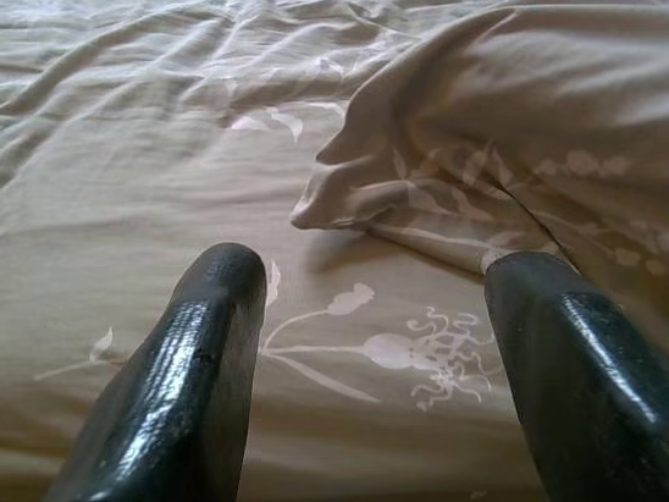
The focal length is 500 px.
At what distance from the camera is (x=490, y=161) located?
305mm

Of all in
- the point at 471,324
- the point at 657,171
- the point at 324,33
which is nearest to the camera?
the point at 657,171

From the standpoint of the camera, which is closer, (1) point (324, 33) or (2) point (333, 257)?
(2) point (333, 257)

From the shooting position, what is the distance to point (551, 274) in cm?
8.3

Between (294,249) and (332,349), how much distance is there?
0.07 m

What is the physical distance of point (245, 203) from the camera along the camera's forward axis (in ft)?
1.13

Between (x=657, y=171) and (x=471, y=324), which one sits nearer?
(x=657, y=171)

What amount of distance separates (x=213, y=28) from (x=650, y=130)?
383 millimetres

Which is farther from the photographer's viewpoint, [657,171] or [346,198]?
[346,198]

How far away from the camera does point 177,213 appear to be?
0.34 m

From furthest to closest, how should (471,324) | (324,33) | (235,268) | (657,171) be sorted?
(324,33) > (471,324) > (657,171) > (235,268)

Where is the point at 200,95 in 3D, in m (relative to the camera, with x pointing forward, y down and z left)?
(0.408, -0.130, 0.112)

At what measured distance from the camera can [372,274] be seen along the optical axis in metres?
0.31

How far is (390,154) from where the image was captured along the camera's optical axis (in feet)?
1.05

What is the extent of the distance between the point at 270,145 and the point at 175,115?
0.289ft

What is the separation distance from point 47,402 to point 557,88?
1.105ft

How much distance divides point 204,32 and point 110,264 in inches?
10.11

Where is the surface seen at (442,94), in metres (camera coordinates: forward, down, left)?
(0.298, -0.096, -0.066)

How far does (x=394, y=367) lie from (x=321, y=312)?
0.05 meters

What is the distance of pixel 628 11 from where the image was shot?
270 millimetres

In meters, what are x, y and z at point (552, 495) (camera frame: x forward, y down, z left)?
(0.079, 0.039, -0.035)

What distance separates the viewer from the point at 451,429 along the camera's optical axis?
0.887ft

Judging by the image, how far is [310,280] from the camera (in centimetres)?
30.7
